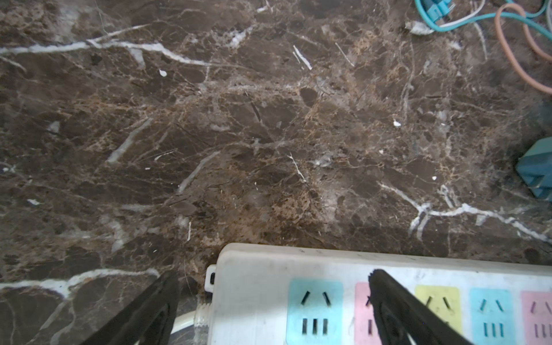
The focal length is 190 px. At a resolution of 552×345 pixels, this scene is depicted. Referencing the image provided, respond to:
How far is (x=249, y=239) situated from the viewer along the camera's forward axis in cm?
14.5

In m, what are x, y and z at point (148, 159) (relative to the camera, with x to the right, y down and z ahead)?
(-0.093, -0.009, 0.144)

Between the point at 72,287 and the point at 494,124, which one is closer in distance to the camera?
the point at 72,287

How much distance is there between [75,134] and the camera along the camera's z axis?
0.458 feet

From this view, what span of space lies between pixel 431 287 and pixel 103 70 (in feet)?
0.914

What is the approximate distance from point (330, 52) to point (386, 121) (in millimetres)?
80

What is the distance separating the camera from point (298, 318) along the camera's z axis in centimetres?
11.3

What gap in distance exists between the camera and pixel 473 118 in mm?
192

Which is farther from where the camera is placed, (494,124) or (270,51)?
(494,124)

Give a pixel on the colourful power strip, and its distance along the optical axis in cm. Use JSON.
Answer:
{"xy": [253, 298], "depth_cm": 11.2}

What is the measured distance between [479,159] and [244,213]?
0.227 m

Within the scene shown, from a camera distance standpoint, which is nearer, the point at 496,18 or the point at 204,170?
the point at 204,170

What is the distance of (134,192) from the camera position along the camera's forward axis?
0.457 feet

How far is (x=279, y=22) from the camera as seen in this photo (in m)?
0.178

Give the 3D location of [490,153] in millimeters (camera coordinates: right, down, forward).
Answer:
(212, -18, 188)

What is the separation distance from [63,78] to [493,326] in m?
0.347

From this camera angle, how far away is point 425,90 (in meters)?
0.189

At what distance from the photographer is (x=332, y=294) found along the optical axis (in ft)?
0.387
